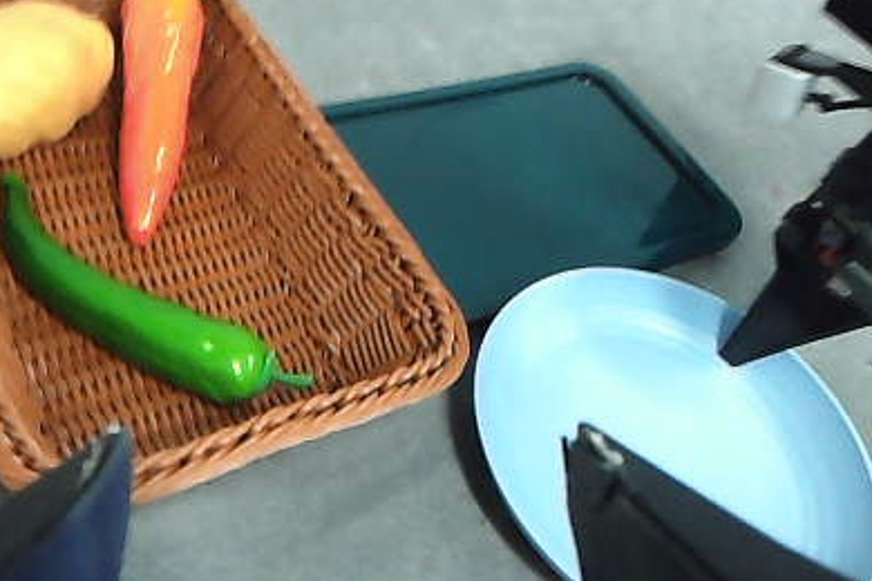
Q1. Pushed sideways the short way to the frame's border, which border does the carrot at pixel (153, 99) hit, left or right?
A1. left

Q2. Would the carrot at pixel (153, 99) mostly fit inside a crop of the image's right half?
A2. no

